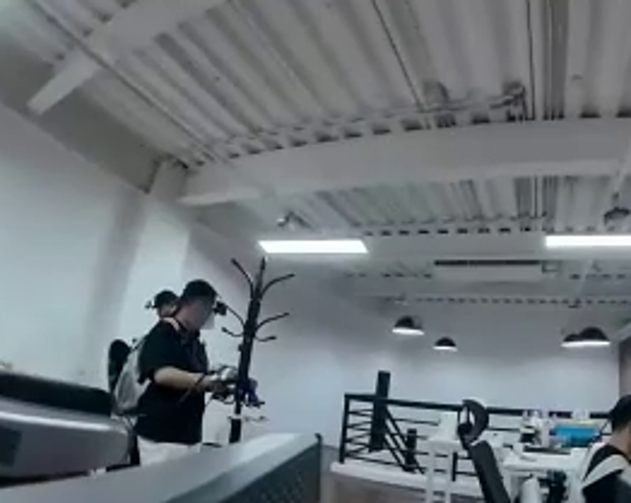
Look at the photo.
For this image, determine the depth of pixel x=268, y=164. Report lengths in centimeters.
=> About 313.5 centimeters.
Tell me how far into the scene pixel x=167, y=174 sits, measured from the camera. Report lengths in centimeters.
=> 366.4 centimeters, roughly.
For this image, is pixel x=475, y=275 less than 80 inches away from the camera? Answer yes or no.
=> No
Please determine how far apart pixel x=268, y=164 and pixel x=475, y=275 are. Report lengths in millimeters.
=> It's about 2574 millimeters.
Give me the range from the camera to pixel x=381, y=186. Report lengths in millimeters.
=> Pixel x=381, y=186 sits about 3326 millimeters away.
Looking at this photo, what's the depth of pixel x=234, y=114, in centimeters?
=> Roughly 281.6 centimeters.
